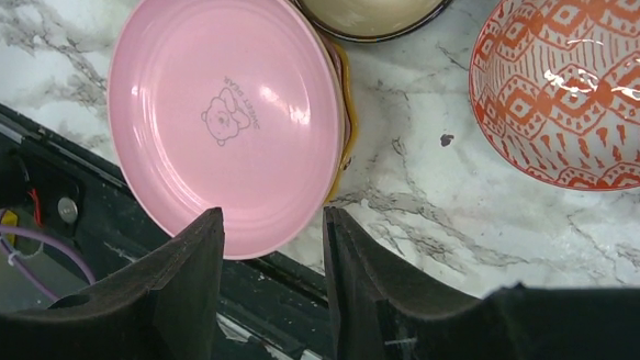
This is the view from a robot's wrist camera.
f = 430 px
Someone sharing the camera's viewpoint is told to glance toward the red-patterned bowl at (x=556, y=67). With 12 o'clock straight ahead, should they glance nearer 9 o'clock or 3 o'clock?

3 o'clock

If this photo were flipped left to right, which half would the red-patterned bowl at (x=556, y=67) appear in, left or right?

left

